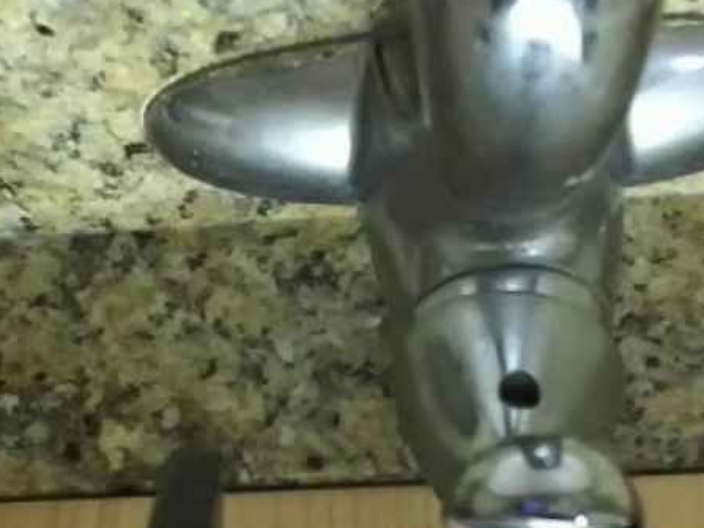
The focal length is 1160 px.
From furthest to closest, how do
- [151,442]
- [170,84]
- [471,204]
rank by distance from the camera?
[151,442]
[170,84]
[471,204]

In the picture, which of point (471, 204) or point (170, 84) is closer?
point (471, 204)

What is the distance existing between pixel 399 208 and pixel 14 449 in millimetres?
131

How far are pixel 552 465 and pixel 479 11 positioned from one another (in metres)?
0.085

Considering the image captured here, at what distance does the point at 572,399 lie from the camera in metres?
0.206

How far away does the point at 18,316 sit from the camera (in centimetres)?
32.0

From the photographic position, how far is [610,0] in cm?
14.4

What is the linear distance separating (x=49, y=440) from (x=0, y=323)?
0.039 m

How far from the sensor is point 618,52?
5.94 inches

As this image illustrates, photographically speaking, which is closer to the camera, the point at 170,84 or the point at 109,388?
the point at 170,84

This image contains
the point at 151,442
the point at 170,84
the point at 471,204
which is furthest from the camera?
the point at 151,442

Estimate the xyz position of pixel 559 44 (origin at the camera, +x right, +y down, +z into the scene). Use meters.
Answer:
(0.026, -0.027, 0.147)

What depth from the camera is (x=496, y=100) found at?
156 mm

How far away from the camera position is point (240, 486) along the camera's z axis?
0.290 metres

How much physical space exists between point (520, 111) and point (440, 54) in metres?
0.013

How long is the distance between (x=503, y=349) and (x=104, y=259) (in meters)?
0.151

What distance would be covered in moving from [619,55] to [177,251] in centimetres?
19.2

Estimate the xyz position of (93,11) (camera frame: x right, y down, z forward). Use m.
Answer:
(-0.055, -0.053, 0.252)

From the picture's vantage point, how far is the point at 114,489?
0.959ft

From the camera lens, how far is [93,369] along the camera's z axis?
309mm

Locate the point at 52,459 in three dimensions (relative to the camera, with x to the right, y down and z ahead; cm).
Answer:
(-7.8, 5.1, 29.8)

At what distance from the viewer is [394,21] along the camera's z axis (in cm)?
24.9
